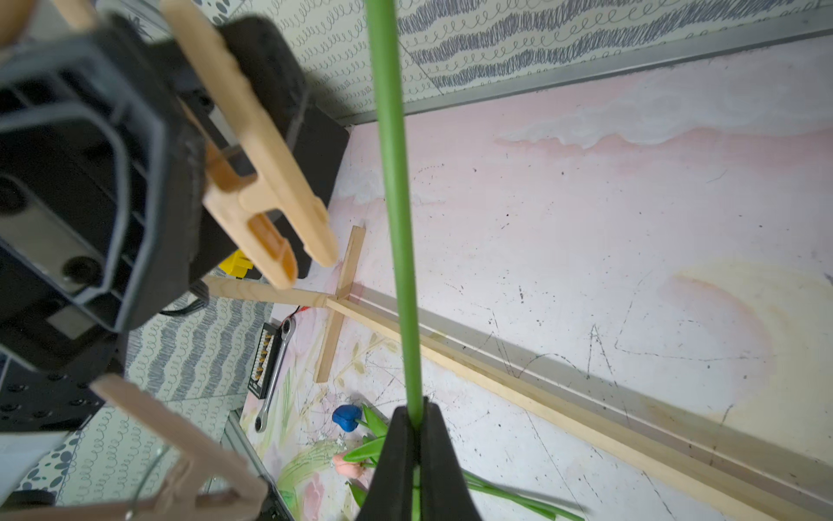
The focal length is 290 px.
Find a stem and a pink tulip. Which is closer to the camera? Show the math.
Stem: pixel (383, 37), depth ≈ 4.3 cm
Pink tulip: pixel (348, 469), depth ≈ 41.6 cm
Comparison: 4.3 < 41.6
Closer to the camera: stem
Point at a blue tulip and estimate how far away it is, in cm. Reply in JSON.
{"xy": [348, 413], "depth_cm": 44.3}
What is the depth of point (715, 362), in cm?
23.7
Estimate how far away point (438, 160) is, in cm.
47.7
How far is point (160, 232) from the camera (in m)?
0.063
